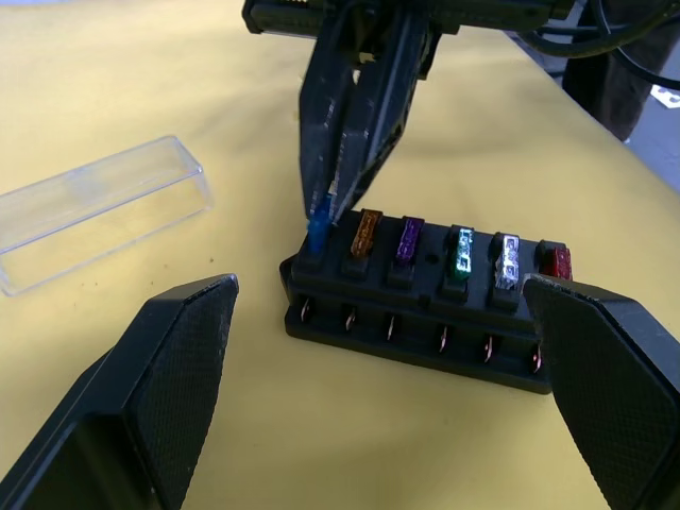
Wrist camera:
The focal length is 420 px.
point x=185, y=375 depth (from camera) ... 7.2cm
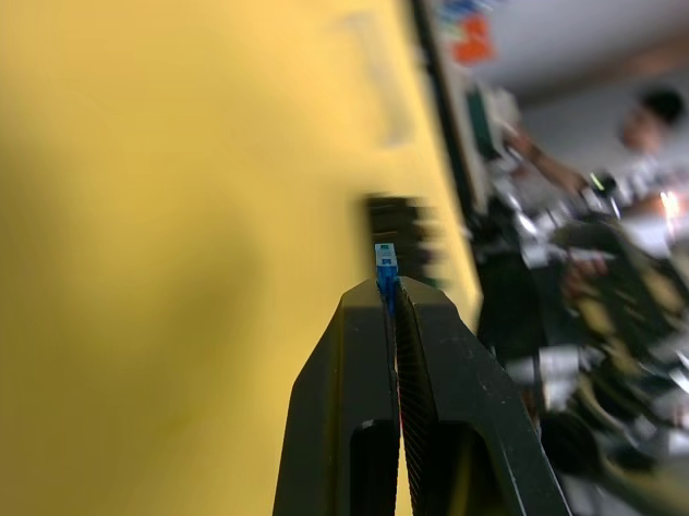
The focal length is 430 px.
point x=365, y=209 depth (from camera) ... 30.7cm
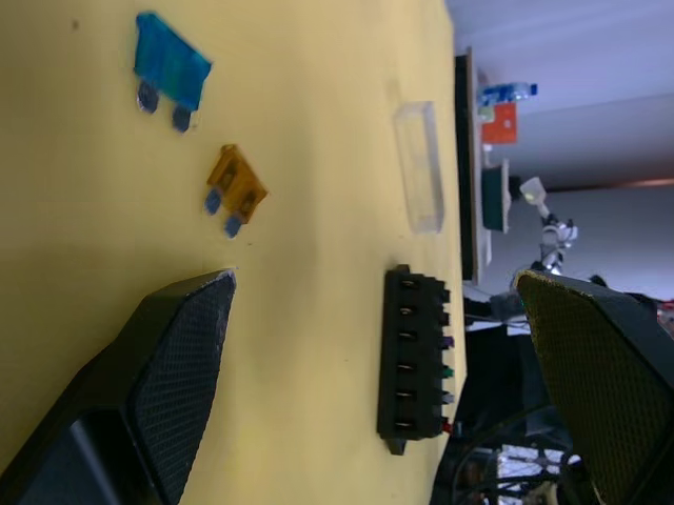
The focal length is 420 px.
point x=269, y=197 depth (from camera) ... 12.7cm
